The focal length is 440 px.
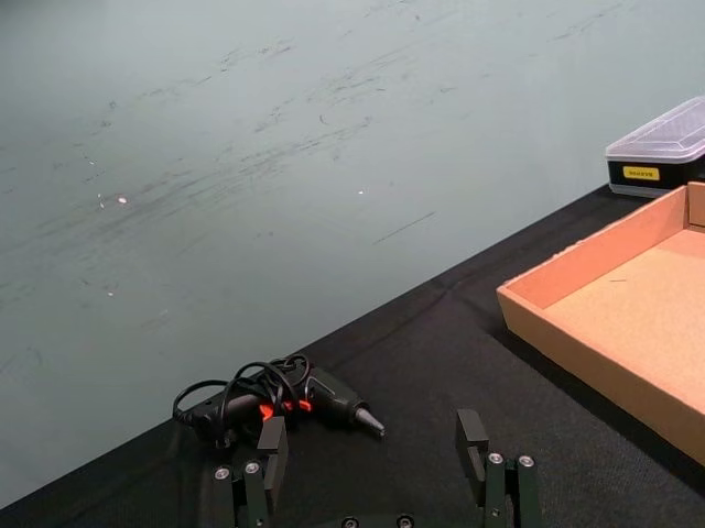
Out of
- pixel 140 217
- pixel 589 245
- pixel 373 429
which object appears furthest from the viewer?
pixel 140 217

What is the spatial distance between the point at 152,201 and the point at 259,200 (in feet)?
0.487

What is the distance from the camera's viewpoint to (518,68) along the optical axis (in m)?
0.714

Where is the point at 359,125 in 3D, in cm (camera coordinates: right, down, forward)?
(0.8, -20.2, 66.4)

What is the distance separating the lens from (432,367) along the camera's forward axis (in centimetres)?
33.8

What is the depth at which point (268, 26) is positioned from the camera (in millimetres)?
588

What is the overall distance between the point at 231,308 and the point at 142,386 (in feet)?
0.619

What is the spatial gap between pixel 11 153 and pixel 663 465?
71.6 centimetres

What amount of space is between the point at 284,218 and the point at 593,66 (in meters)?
0.600

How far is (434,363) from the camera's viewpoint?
341mm

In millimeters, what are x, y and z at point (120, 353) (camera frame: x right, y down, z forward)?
(-357, 147, 659)

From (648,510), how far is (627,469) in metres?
0.022

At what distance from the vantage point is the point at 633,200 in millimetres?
449

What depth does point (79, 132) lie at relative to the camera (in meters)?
0.560

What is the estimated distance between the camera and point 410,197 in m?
0.724

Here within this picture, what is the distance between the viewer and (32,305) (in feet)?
1.980

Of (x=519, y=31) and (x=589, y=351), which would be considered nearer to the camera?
(x=589, y=351)

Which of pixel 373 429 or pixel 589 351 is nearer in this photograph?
pixel 589 351

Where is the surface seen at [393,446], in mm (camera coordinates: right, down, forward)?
(26, 124, 284)

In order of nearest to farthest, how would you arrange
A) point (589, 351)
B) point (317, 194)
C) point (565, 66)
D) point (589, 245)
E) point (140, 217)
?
point (589, 351), point (589, 245), point (140, 217), point (317, 194), point (565, 66)

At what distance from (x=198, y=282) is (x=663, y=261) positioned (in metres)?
0.581

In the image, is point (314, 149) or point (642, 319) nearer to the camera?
point (642, 319)

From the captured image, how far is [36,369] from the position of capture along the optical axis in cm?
63.0
